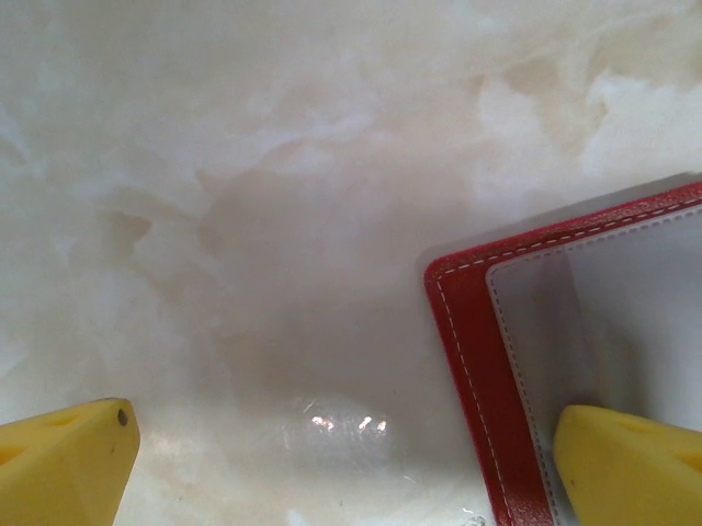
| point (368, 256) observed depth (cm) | 9.7 |
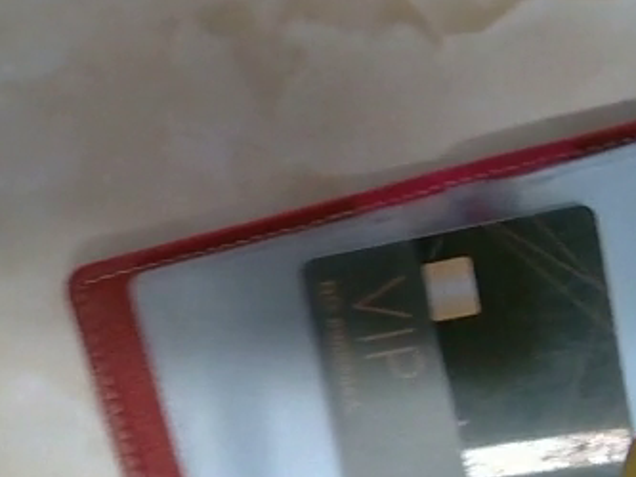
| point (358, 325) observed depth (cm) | 14.6 |
